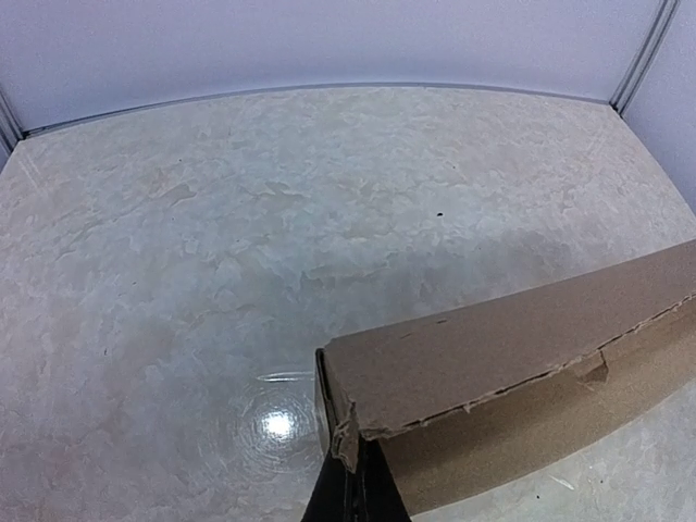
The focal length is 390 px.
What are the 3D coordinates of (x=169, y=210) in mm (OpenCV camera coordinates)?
(-194, -55, 382)

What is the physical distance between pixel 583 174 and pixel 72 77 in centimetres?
78.0

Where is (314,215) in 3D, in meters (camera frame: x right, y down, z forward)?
(-0.035, -0.047, 0.389)

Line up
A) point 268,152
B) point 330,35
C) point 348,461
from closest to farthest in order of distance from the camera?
point 348,461 < point 268,152 < point 330,35

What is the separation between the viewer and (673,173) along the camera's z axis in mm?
552

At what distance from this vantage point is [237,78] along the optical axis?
0.524 metres

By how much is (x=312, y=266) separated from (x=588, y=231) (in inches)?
13.24

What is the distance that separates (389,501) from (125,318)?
1.067 feet

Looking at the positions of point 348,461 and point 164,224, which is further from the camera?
point 164,224

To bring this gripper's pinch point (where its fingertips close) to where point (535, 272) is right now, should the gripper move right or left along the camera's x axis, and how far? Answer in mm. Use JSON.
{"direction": "right", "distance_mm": 193}

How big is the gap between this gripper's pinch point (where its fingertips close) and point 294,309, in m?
0.241

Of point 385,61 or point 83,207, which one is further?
point 385,61

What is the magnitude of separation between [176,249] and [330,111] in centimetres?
27.6

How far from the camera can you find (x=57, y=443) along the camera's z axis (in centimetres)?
23.7

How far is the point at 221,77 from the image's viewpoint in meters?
0.515

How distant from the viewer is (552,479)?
0.253 meters

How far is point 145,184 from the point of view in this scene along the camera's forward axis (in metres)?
0.402

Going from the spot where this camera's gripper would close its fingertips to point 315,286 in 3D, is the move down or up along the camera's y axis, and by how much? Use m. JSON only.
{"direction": "up", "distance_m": 0.029}

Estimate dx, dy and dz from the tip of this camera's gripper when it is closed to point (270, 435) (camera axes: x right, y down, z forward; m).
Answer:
(-0.061, 0.081, 0.174)

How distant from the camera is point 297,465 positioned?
25.7 cm

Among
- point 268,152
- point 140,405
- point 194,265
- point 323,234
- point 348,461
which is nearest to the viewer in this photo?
point 348,461

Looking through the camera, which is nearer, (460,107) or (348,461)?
(348,461)

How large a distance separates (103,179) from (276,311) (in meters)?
0.292

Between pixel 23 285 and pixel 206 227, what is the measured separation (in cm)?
22.7

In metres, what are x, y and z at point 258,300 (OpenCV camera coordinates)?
(-0.080, 0.034, 0.331)

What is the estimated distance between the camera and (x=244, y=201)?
1.290ft

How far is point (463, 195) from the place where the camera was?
0.422 meters
